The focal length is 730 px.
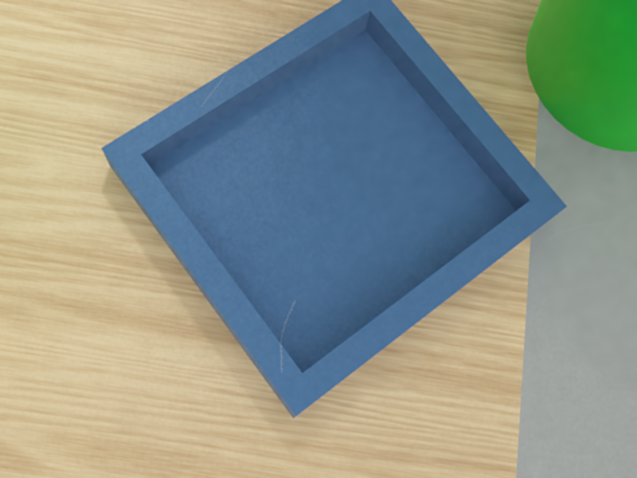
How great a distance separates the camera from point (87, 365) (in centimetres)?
20.3

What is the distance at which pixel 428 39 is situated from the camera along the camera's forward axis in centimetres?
24.2

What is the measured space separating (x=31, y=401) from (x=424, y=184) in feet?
0.422

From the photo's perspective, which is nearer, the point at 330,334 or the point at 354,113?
the point at 330,334

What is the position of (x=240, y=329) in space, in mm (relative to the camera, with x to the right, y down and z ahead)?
(-21, 24, 196)

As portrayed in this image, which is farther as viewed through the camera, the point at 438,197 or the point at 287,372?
the point at 438,197

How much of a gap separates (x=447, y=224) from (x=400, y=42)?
58 millimetres

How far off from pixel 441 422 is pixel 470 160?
8.0 centimetres

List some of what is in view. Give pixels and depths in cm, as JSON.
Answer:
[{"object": "tray", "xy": [331, 193], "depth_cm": 22.1}]

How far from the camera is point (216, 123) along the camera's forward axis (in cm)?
22.3

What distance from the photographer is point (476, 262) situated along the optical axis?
0.681ft

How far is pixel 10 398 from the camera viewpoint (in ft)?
0.651

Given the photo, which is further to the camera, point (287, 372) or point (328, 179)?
point (328, 179)

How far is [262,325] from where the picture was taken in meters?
0.197

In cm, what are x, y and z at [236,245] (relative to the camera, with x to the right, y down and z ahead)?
(-2.4, 0.2, 21.3)

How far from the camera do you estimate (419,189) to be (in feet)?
0.734

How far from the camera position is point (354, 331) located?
0.209 meters

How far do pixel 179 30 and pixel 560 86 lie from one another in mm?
120
